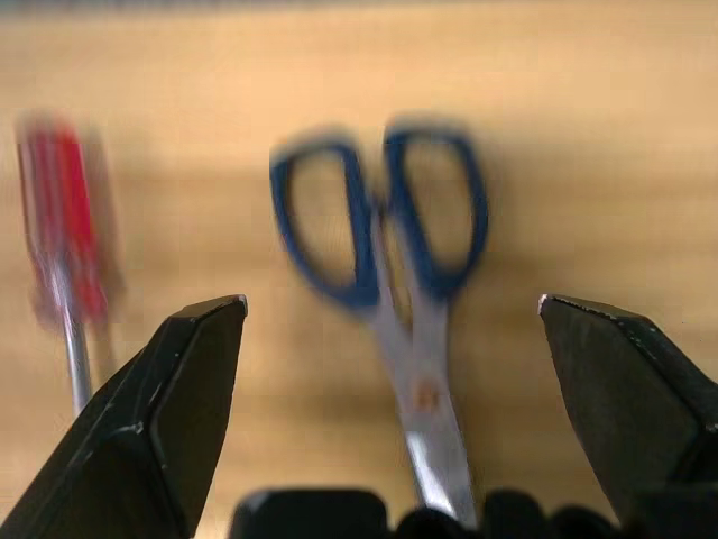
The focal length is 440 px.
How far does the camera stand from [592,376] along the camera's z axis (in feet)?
0.275

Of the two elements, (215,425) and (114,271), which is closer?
(215,425)

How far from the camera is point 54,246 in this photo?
15.9cm

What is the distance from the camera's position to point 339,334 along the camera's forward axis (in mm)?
150

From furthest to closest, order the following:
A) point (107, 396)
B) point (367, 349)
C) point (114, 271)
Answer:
1. point (114, 271)
2. point (367, 349)
3. point (107, 396)

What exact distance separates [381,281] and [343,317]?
0.018m

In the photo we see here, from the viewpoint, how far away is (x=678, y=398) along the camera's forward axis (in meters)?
0.064

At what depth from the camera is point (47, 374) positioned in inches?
6.01

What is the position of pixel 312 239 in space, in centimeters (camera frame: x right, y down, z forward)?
(-1.8, -1.2, 16.8)

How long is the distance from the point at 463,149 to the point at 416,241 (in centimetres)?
4.6

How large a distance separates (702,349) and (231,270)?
16.2 centimetres

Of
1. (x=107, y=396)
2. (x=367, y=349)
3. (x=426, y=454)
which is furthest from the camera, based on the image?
(x=367, y=349)

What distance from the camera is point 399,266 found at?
0.524ft

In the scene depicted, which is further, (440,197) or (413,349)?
(440,197)

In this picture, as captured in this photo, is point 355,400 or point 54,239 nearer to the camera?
point 355,400

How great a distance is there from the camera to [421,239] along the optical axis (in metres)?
0.160

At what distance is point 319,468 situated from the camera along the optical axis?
0.128 m

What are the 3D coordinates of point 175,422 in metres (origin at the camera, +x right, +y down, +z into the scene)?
(-0.028, 0.023, 0.067)

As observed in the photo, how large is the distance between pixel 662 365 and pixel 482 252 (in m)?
0.093

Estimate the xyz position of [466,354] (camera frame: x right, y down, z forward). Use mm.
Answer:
(34, 26, 141)

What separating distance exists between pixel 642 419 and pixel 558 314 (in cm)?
3.1

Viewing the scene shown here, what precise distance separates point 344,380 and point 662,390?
92 mm

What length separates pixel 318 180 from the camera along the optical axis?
17.8 cm
